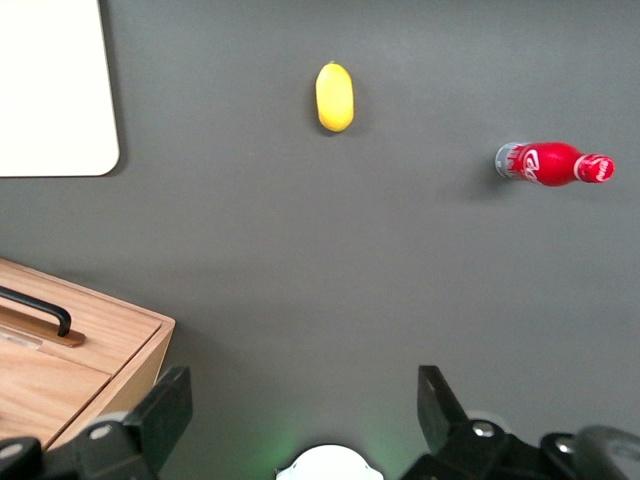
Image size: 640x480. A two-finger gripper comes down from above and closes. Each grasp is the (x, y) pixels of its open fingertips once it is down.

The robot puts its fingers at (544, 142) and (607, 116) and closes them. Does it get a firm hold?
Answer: No

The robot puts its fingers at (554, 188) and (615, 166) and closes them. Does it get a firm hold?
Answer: Yes

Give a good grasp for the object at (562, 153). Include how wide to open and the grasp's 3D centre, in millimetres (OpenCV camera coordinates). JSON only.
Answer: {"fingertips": [[575, 138], [584, 196]], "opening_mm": 62, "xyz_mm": [263, -75, 393]}

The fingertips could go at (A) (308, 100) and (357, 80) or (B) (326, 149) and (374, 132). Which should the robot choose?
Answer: A

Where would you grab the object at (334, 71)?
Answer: [[308, 100], [358, 97]]

